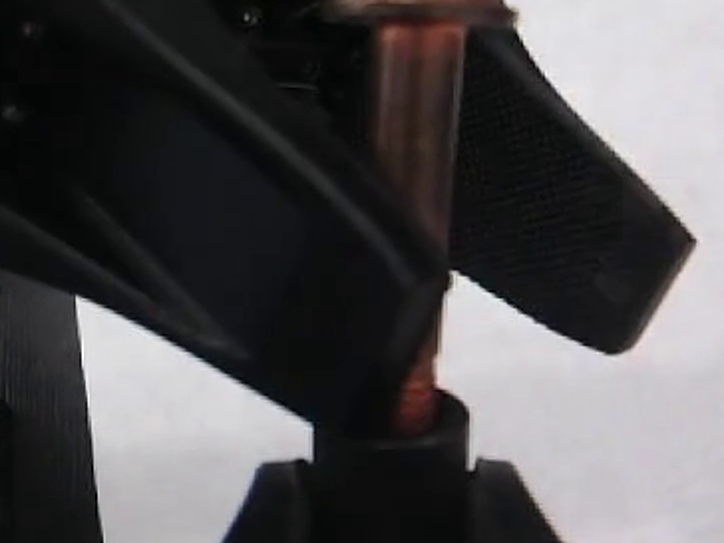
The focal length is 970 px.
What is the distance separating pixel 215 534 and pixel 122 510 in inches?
2.07

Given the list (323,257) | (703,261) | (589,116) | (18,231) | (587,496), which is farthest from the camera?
(589,116)

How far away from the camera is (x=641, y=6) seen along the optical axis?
569 mm

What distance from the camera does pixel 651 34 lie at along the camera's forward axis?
553mm

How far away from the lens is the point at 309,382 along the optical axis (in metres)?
0.105

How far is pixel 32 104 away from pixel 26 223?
0.015 m

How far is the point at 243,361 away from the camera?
0.352ft

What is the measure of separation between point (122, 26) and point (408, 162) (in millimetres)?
33

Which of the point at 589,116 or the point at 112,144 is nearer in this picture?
the point at 112,144

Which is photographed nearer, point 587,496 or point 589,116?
point 587,496

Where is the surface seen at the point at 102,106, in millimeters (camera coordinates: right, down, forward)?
(-28, -18, 103)

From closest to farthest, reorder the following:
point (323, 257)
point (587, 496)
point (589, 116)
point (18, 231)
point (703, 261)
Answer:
point (323, 257), point (18, 231), point (587, 496), point (703, 261), point (589, 116)

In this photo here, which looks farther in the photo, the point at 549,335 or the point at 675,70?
the point at 675,70

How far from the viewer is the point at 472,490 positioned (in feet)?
0.352

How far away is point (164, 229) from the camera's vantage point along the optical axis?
0.349 ft

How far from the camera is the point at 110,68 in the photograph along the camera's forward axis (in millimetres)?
100

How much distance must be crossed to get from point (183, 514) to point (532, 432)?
166 millimetres

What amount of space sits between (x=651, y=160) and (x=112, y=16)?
17.42 inches

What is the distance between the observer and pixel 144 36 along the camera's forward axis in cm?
9.5

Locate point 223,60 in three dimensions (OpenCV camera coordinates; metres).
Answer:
(-0.014, -0.021, 0.095)

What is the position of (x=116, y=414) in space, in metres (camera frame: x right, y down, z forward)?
(-0.126, 0.073, 0.507)

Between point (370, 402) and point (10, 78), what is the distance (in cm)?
5.5

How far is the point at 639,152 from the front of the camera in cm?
50.7
